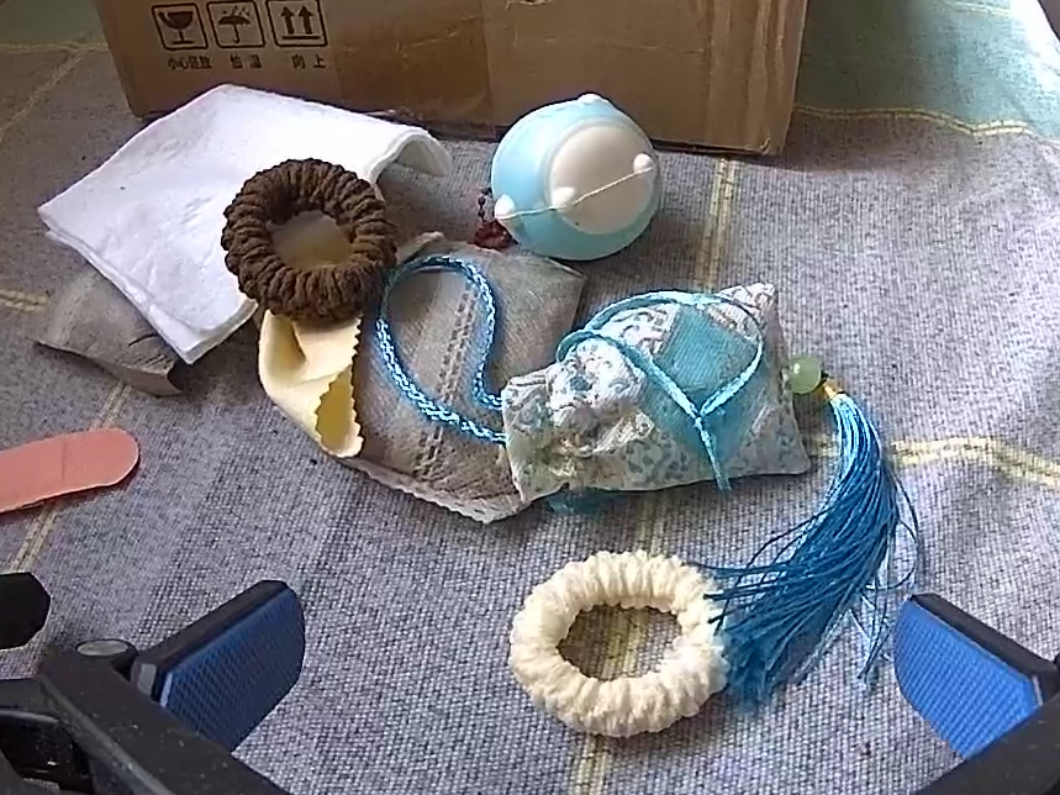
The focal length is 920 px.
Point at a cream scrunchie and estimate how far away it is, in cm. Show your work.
Location: (629, 580)
Edge pixels: (511, 666), (712, 623)
Apparent span = √((712 - 511)² + (666 - 623)²) = 206 px
Physical span ≈ 4.1 cm
Distance = focal length × physical span / apparent span = 920 × 4.1 / 206 = 18.3 cm
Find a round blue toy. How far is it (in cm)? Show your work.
Location: (574, 173)
Edge pixels: (492, 177), (658, 177)
Apparent span = 658 - 492 = 166 px
Physical span ≈ 4.5 cm
Distance = focal length × physical span / apparent span = 920 × 4.5 / 166 = 24.9 cm
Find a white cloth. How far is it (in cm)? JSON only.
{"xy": [142, 217], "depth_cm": 24.0}
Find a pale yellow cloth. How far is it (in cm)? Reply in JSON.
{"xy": [300, 363], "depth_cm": 22.0}
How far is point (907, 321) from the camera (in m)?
0.253
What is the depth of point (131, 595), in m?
0.196
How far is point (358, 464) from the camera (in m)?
0.209
